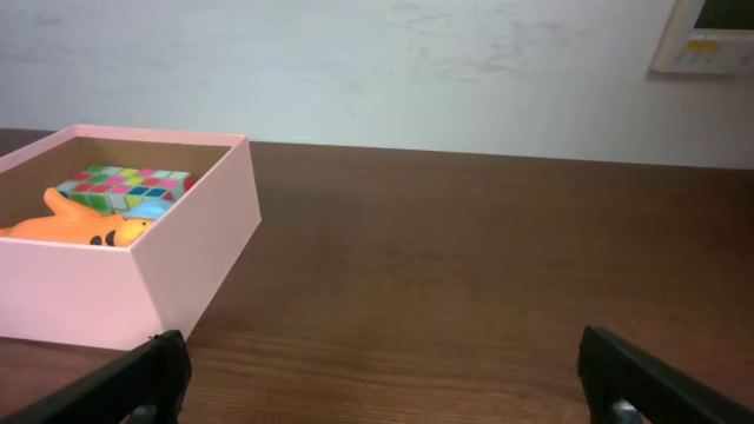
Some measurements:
Prompt: what's the side-to-side gap from the fingers to the orange toy
(in centimeters) Format: JSON Positive means right.
Response: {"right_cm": -24.5}

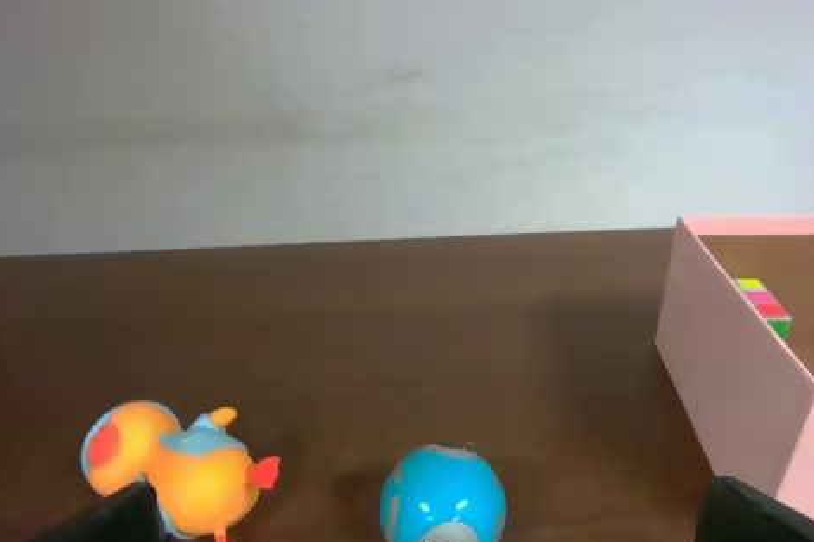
Prompt: what's the side-to-side gap from the fingers to the ball
(in centimeters) Format: JSON Count right as positive.
Response: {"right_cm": 0.2}

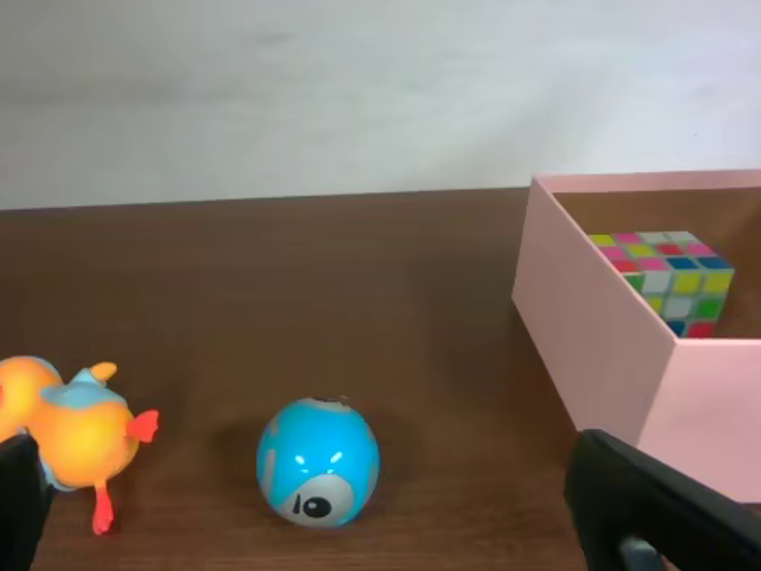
Prompt: what's the side-to-side gap from the fingers to the ball
(in centimeters) Format: JSON Count right as positive.
Response: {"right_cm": 0.4}

